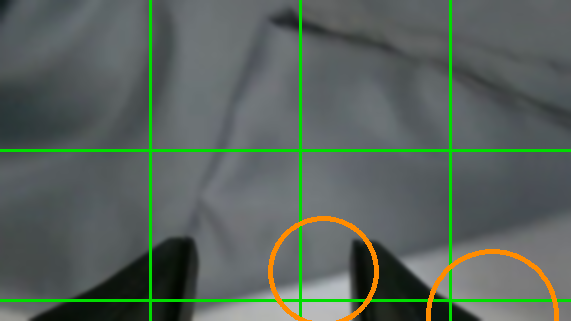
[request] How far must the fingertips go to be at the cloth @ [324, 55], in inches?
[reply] 4.7 inches
